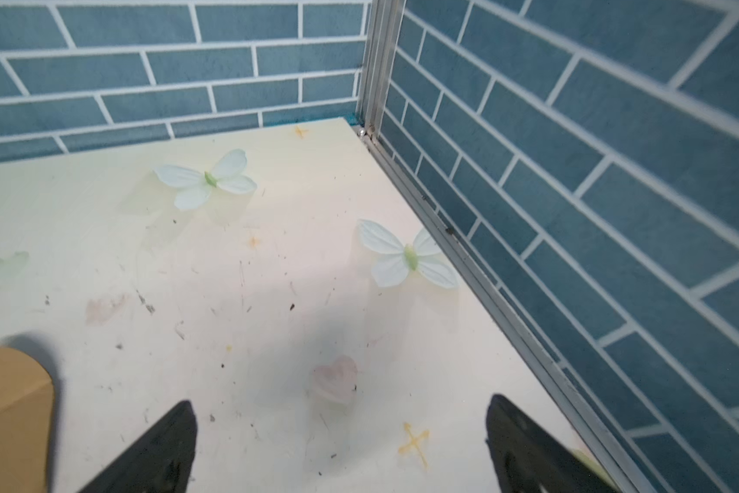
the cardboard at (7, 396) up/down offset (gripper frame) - down by 8.5 cm
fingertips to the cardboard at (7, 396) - 24.7 cm
